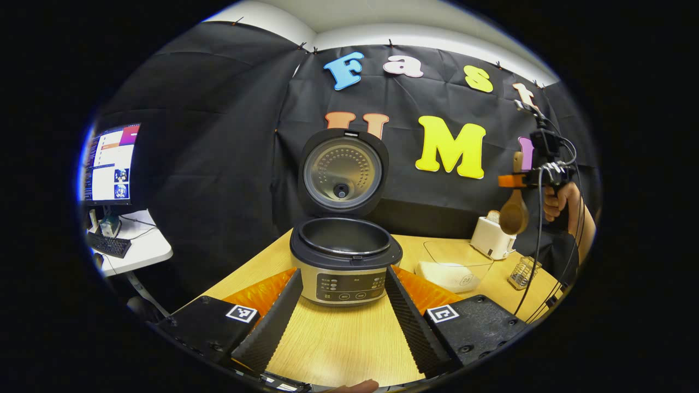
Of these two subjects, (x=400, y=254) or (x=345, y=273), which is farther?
(x=400, y=254)

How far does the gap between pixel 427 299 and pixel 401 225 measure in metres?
0.72

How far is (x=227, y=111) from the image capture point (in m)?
0.58

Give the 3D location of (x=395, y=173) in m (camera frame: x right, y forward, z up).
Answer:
(0.205, 0.732, 0.125)

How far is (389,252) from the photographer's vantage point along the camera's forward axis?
0.907 ft

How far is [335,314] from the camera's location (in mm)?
249

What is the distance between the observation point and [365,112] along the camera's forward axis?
2.481 feet

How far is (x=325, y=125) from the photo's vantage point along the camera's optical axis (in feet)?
2.63

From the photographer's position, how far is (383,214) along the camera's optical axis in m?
0.78

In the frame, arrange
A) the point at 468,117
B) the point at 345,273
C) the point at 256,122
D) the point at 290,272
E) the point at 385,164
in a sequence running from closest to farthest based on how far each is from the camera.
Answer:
the point at 290,272, the point at 345,273, the point at 385,164, the point at 468,117, the point at 256,122

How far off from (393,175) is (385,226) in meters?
0.27

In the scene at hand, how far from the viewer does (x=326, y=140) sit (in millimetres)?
356

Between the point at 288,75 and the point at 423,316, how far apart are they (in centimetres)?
124.8

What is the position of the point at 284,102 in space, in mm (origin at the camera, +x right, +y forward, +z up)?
(-374, 810, 633)

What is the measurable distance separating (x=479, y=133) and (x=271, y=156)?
104.1cm

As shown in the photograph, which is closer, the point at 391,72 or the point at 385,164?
the point at 385,164

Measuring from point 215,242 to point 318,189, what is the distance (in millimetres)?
689

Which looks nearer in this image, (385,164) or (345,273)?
(345,273)

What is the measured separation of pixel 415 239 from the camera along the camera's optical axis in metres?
0.71

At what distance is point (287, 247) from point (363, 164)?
0.37 meters

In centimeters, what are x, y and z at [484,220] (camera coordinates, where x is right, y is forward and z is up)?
(58.2, 57.0, -10.6)

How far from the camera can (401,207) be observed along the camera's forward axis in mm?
746

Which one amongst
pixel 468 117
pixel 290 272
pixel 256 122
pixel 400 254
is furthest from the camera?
pixel 256 122
